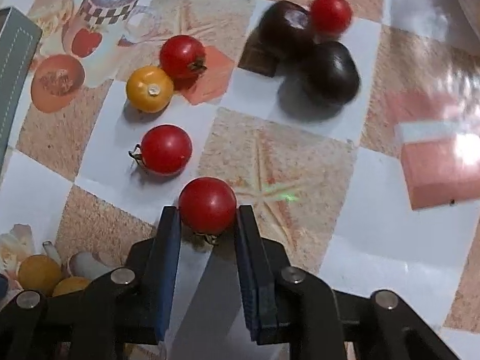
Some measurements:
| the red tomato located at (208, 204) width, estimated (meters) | 0.022 |
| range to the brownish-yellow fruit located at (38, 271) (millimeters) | 134 |
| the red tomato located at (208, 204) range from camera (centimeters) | 11.1 |
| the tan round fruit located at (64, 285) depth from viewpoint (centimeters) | 12.5 |
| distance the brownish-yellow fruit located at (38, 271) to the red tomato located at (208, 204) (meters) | 0.100 |
